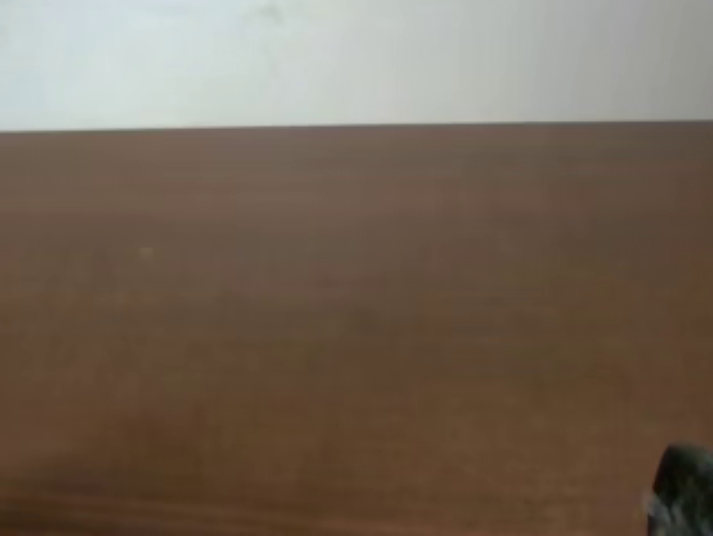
Find the depth of point (696, 305). 0.408 meters
Estimate how far point (552, 12) lies from point (275, 55) in the physical scene. 0.220 meters
Would you say point (196, 201) is behind point (39, 519), depth-wise, from the camera's view? Return a boolean. true
Point (552, 12) farther than point (648, 372) by? 0.201 meters
Which is closer to where the photo was taken from, point (275, 55) or point (642, 451)? point (642, 451)
Determine the distance from point (648, 372) to point (39, 519). 0.282 meters
Please give distance of point (196, 201) from point (696, 305). 0.321 meters
